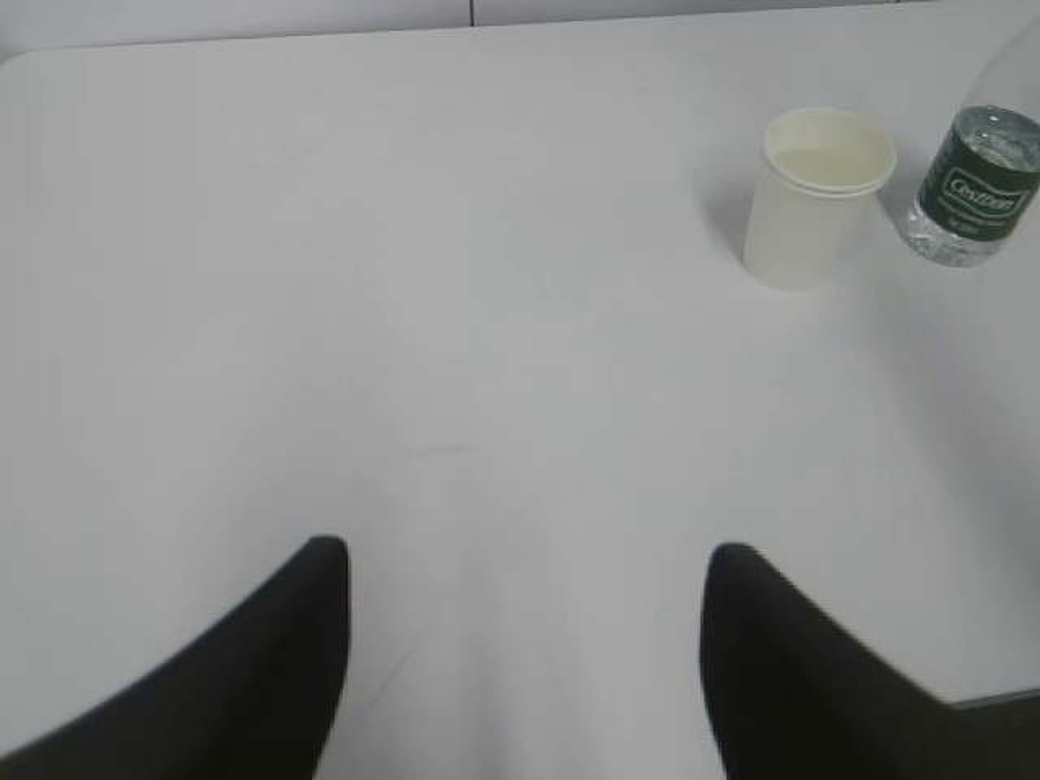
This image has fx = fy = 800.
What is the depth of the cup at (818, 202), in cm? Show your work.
Actual span ≈ 6.0 cm
Endpoints: (761, 166), (853, 225)
Span in pixels = √((853 − 761)² + (225 − 166)²) = 109 px
Distance from the camera = focal length × actual span ÷ span in pixels = 800 × 6.0 ÷ 109 = 44.0 cm
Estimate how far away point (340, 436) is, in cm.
41.4
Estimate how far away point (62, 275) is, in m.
0.487
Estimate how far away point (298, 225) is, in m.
0.520
